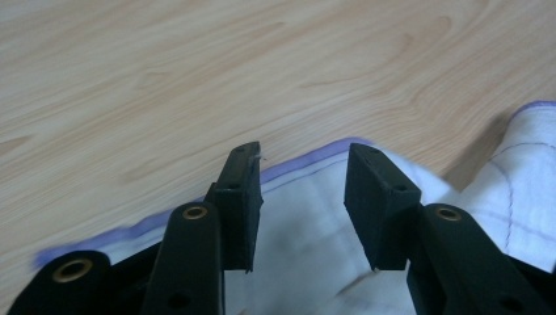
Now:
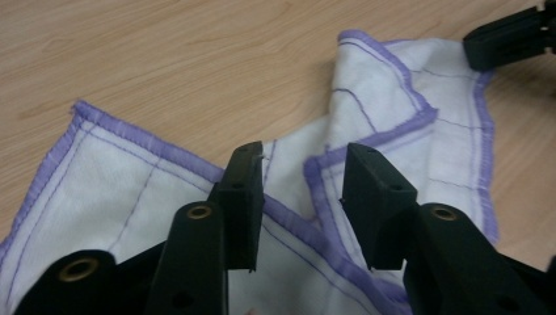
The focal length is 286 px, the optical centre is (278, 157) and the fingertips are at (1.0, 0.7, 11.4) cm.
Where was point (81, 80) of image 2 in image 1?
[186, 131]
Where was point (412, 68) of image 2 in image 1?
out of view
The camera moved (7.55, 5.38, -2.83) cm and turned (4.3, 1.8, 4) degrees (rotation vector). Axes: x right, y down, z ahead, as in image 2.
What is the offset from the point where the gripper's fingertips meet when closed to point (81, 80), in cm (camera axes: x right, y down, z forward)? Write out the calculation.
Same point in image 1: (186, 131)
Lens distortion: small
Corrected for the turn = (186, 131) rotated by (-4.3, -1.8, -4) degrees = (175, 159)
Shift in x = 175 − 81 = 94 px
Pixels from centre = 175 − 278 = -103 px
Depth = (focal length × move right − pixels from centre × move ahead) / shift = (286 × 7.55 − (-103) × (-2.83)) / 94 = (2159.3 − 291.49) / 94 = 1867.81 / 94 = 19.9 cm
Right of the camera = (x − centre x) × depth / focal length = (81 − 278) × 19.9 / 286 = -13.7 cm
Down from the camera = (y − centre y) × depth / focal length = (80 − 157) × 19.9 / 286 = -5.4 cm
From the fingertips = (right, down, depth) − fingertips = (-13.7, -5.4, 19.9) − (1.0, 0.7, 11.4) = (-14.7, -6.1, 8.5) cm
Between the fingers? no
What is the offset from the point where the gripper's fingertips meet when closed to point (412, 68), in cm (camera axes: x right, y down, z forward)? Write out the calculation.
Same point in image 1: out of view, so can't triangulate
Estimated depth ≈ 19.7 cm
Right of the camera = (x − centre x) × depth / focal length = (412 − 278) × 19.7 / 286 = 9.2 cm
Down from the camera = (y − centre y) × depth / focal length = (68 − 157) × 19.7 / 286 = -6.1 cm
From the fingertips = (right, down, depth) − fingertips = (9.2, -6.1, 19.7) − (1.0, 0.7, 11.4) = (8.2, -6.8, 8.3) cm
Between the fingers? no
